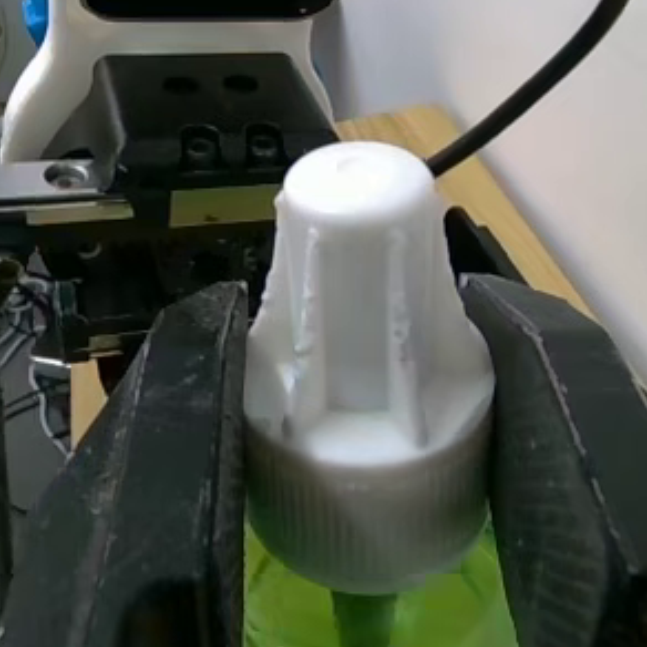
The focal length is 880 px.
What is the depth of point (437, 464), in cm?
7.8
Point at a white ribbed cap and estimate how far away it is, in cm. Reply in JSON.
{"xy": [360, 355], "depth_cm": 7.8}
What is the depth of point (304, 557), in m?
0.084
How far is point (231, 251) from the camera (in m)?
0.146
